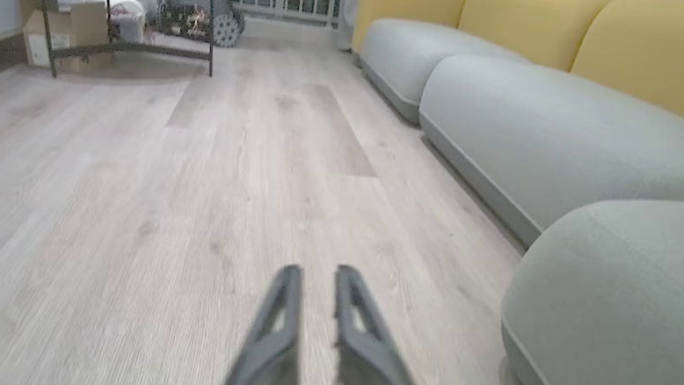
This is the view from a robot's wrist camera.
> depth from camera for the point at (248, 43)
Approximately 3.3 m
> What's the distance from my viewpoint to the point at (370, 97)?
Approximately 2.4 m
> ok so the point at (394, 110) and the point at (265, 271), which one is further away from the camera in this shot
The point at (394, 110)
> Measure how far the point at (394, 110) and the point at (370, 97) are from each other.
Approximately 0.2 m
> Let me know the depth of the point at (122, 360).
Approximately 0.6 m
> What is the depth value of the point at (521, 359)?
Approximately 0.7 m
